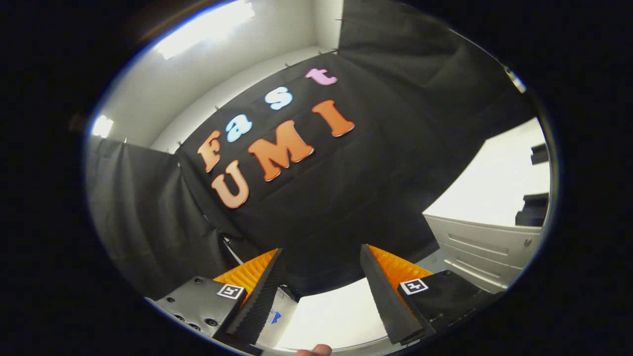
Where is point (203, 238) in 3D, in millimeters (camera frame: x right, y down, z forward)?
(-977, 511, 1009)

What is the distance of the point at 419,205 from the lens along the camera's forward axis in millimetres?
1005

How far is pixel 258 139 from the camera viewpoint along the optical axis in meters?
1.111

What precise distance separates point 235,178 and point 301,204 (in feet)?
1.901

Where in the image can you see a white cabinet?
(474,247)

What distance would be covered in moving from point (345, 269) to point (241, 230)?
0.931 meters

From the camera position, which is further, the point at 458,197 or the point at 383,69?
the point at 383,69

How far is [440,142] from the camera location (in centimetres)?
97.9

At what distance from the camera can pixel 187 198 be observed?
1.112 m

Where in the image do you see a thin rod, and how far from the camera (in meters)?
(232, 249), 1.203 meters

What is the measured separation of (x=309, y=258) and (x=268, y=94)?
1587mm

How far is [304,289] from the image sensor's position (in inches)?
46.98

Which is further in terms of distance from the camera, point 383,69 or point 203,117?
point 203,117

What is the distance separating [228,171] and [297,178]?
59.3cm

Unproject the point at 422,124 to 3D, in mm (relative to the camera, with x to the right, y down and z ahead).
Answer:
(775, -535, 998)

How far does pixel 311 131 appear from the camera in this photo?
1083mm

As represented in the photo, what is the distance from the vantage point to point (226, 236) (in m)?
1.195

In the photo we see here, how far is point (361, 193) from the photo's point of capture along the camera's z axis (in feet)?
3.431

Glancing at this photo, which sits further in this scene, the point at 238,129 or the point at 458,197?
the point at 238,129
